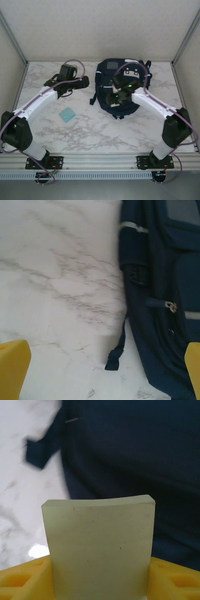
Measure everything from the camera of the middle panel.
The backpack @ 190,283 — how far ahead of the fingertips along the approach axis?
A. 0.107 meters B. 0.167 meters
B
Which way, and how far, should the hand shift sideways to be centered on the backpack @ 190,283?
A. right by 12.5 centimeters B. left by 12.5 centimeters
A
